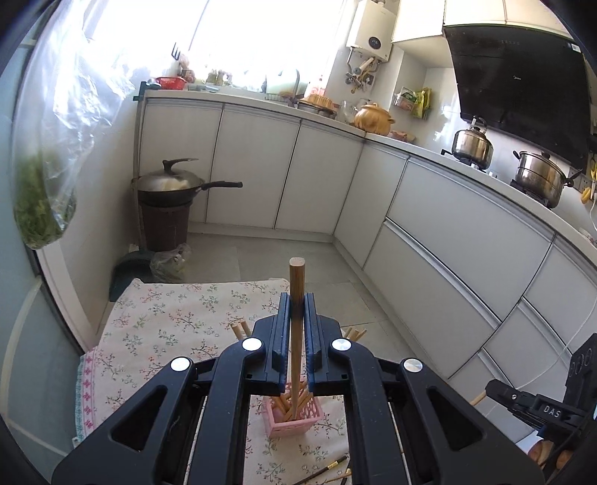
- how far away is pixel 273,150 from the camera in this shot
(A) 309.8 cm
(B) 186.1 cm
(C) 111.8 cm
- (C)
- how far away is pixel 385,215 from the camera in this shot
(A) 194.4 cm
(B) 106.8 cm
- (B)
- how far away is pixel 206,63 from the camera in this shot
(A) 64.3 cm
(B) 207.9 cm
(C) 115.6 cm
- (C)
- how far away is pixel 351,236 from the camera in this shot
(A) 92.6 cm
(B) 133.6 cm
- (B)
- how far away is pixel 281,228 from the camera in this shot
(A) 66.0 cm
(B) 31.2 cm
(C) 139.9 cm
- (C)
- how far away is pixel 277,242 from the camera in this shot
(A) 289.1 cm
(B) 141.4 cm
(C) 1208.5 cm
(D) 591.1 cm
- (B)
